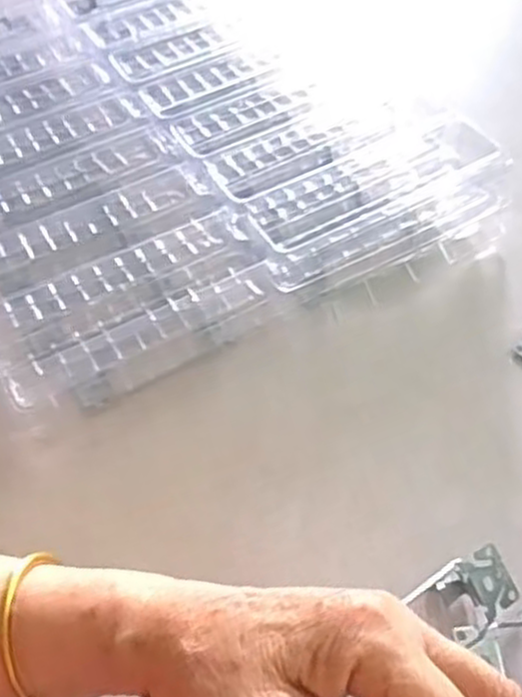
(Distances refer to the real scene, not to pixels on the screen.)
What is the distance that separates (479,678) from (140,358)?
0.260 m

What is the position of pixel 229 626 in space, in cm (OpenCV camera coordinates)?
(-1.1, 9.6, 26.6)

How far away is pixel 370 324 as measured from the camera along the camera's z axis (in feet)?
1.605

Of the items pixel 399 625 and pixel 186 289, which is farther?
pixel 186 289

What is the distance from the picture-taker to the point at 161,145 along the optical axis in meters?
0.547

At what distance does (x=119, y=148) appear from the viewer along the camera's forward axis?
55.7 centimetres

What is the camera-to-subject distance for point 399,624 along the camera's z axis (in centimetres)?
25.6

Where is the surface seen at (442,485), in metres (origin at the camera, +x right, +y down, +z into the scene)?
(0.096, 0.073, 0.412)

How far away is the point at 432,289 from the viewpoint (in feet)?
1.643

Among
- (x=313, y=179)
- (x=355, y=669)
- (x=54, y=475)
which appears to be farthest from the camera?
(x=313, y=179)

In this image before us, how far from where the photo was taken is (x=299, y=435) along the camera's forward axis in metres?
0.440

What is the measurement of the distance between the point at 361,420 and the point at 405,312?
8.6 cm

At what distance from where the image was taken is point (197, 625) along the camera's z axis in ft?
0.890

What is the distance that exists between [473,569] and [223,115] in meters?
0.370

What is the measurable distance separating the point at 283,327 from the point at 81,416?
13.4 centimetres

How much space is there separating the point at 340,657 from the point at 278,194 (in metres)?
0.332

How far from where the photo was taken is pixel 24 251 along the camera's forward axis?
1.620ft

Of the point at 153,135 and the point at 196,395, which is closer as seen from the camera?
the point at 196,395

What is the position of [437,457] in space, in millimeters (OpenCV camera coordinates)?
(96, 60, 424)

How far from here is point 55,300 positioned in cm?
46.2

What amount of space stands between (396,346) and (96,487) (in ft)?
0.642

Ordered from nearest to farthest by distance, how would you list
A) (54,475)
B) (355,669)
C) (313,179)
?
(355,669) → (54,475) → (313,179)

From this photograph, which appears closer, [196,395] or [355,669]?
[355,669]
